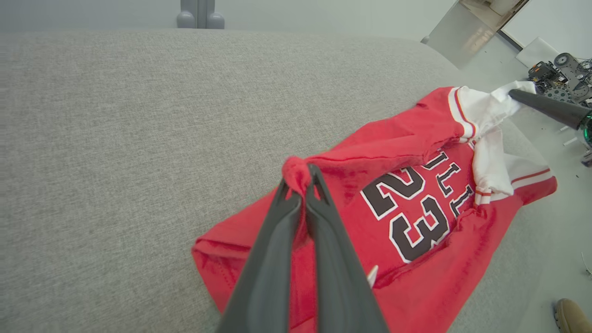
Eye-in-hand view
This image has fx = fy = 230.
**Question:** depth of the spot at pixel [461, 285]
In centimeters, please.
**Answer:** 19.4cm

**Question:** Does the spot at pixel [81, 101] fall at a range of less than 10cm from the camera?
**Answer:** no

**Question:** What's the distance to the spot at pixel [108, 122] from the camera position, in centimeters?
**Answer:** 16.8cm

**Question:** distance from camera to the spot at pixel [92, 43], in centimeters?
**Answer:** 21.1cm

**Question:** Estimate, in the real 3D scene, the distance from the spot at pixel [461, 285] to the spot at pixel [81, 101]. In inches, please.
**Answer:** 14.0in

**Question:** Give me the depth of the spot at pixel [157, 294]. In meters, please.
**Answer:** 0.125m

